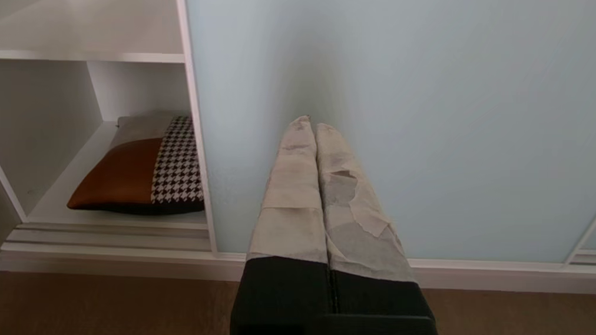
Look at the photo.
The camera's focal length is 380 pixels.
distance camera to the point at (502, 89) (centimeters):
65
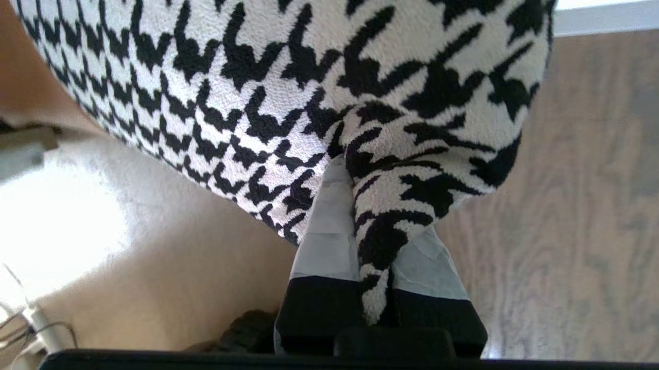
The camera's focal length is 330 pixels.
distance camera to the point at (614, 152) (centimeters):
26
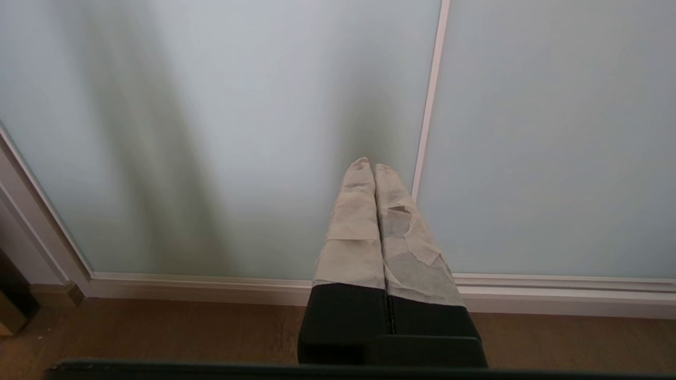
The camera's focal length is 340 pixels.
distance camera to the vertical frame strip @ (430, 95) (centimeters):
59
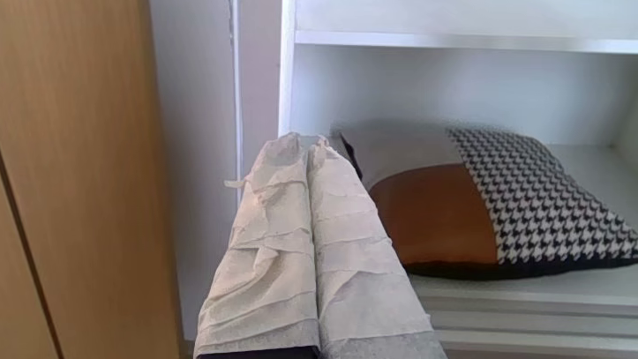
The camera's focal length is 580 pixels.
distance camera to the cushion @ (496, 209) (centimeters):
102
